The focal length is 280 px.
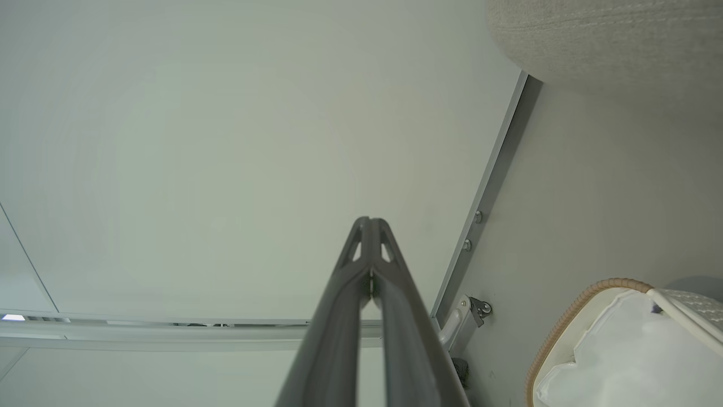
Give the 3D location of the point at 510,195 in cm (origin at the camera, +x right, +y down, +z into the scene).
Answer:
(38.9, -2.0, 71.5)

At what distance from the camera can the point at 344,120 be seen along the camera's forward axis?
0.609m

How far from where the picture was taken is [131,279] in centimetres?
72.7

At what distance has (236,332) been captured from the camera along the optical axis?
0.780 metres

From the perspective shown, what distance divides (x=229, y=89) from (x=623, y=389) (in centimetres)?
82.1

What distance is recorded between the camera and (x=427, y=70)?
22.55 inches

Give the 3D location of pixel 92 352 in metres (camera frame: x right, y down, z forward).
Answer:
(-0.658, 0.366, 0.644)

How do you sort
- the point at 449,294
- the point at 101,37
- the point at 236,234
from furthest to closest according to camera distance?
1. the point at 449,294
2. the point at 236,234
3. the point at 101,37

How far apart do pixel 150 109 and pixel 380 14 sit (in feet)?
1.609

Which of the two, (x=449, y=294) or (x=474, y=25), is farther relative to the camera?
(x=449, y=294)

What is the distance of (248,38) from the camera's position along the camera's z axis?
1.692 ft

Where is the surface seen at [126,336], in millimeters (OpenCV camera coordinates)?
(-618, 350, 703)

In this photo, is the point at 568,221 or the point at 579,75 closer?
the point at 579,75

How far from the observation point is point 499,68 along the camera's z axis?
22.92 inches

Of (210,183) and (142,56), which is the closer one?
(142,56)

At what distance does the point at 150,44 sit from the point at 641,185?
2.860 feet

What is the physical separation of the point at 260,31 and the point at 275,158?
251 mm

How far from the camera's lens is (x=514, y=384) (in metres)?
0.644

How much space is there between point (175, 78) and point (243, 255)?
44.3 cm

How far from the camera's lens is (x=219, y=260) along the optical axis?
739 millimetres

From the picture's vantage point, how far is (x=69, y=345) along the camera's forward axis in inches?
25.34

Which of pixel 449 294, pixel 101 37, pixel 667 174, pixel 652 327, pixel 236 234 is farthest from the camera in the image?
pixel 449 294

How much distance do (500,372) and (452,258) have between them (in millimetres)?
310
